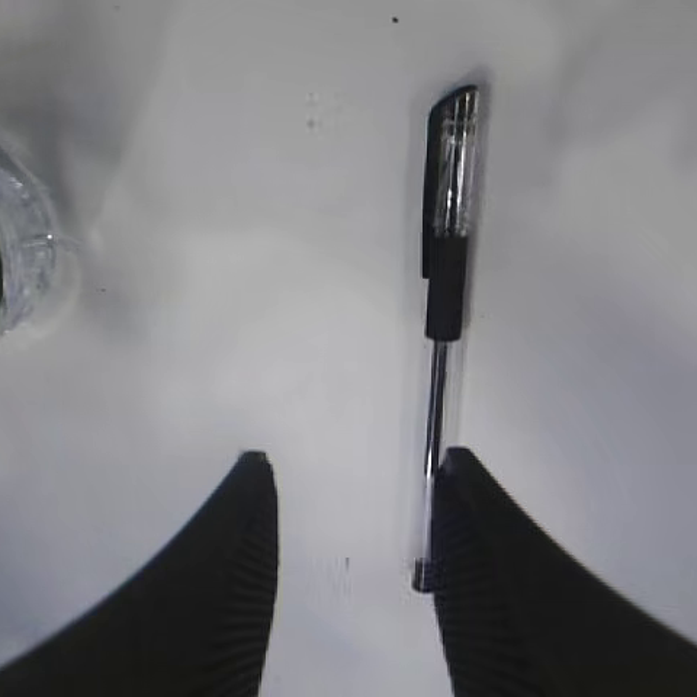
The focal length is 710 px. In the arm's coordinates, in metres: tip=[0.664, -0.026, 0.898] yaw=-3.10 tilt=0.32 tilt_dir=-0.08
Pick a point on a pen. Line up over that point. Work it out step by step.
Pen: pixel (443, 311)
Spot straight below the gripper: (439, 299)
Offset right in the image ~ 0.002 m
Offset up in the image ~ -0.003 m
Image right, in the arm's axes = (cos(yaw), sin(yaw)) = (cos(-3.10), sin(-3.10)) = (-0.999, -0.042)
Image up, in the arm's axes = (-sin(yaw), cos(yaw)) = (0.042, -0.999)
Move = offset right * image right + offset up * image up = 0.002 * (-0.999, -0.042) + (-0.003) * (0.042, -0.999) = (-0.002, 0.003) m
Goal = tip + move = (0.664, -0.026) + (-0.002, 0.003) = (0.662, -0.023) m
Distance to move = sqrt((-0.002)**2 + 0.003**2) = 0.004 m
Lined up before the move (within 0.02 m)? 0.004 < 0.02, so yes
